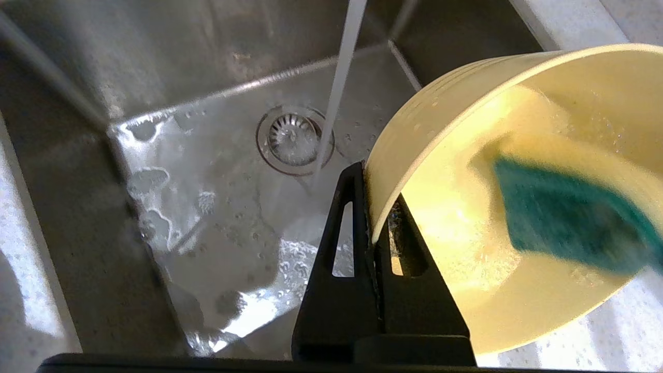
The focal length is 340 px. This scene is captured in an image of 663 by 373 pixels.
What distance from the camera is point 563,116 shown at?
14.6 cm

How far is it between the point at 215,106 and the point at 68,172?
0.751 feet

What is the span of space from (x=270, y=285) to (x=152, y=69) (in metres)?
0.30

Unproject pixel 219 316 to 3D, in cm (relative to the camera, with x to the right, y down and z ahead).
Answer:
(-14.3, 15.7, 41.9)

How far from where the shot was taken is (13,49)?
293 mm

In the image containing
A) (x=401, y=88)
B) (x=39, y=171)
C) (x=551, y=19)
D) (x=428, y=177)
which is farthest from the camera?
(x=401, y=88)

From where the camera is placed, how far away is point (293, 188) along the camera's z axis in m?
0.48

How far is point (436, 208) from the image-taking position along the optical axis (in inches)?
6.69

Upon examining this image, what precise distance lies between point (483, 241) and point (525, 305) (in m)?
0.04

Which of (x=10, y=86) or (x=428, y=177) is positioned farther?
(x=10, y=86)

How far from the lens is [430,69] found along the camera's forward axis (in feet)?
1.75

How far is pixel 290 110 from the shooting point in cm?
51.5

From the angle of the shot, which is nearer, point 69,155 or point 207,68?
point 69,155

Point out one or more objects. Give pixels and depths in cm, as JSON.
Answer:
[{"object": "drain", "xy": [294, 139], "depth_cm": 50.5}]

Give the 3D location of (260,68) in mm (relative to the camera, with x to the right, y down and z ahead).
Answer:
(-107, -180, 491)

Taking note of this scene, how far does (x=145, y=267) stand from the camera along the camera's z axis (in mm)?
388

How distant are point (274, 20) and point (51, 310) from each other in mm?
374

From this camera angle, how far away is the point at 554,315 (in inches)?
6.02
